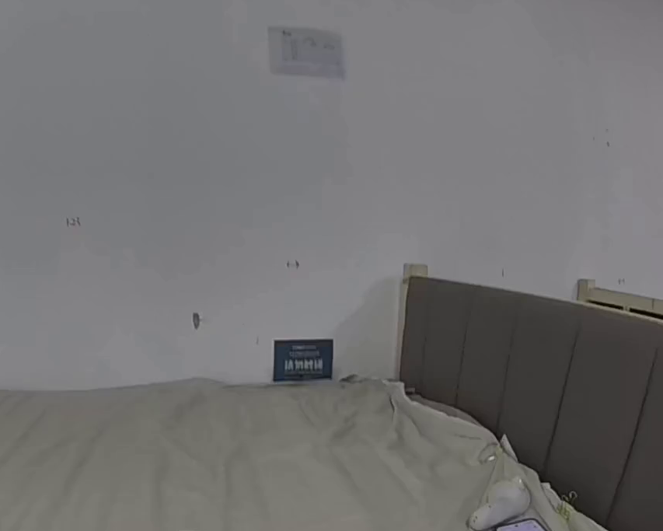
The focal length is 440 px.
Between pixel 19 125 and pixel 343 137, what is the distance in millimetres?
919

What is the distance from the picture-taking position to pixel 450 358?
0.987 meters

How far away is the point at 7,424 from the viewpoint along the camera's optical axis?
0.690 m

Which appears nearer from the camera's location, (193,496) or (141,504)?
(141,504)

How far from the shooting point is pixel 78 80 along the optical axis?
1038 mm

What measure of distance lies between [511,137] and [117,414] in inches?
58.35

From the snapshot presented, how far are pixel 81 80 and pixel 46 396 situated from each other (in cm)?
87.9

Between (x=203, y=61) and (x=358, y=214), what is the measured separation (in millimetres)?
614

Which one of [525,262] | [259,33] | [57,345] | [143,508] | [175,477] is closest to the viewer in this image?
[143,508]

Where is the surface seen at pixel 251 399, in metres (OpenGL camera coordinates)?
(-0.184, -0.318, -1.009)

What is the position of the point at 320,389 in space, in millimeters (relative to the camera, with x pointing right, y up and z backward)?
(-21, -316, -1124)

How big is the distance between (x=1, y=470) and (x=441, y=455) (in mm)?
767

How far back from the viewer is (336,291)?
1282 millimetres

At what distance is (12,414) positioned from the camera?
74.7cm

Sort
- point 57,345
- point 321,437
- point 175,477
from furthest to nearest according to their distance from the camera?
point 57,345 > point 321,437 > point 175,477

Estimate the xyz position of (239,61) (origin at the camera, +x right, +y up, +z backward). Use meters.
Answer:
(-0.222, 0.590, -1.183)

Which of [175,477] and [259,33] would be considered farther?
[259,33]

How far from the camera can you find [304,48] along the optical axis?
4.073ft

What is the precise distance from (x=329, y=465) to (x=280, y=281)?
24.60 inches

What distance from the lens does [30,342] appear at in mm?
1001

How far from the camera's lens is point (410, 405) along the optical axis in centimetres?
95.7

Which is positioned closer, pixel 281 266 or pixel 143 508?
pixel 143 508

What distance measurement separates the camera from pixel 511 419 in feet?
2.466
